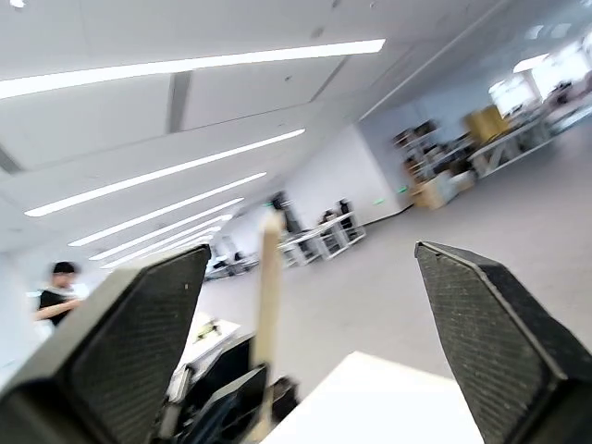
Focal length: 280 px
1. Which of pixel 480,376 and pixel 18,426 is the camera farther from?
pixel 480,376
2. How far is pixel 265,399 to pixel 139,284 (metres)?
0.139 m
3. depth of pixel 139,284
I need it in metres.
0.065 m
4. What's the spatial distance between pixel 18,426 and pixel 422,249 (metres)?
0.105 m
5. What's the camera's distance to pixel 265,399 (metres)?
0.171 m
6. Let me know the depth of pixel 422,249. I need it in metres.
0.097 m
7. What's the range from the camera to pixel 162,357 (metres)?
0.072 m
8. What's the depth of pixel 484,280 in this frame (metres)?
0.065 m
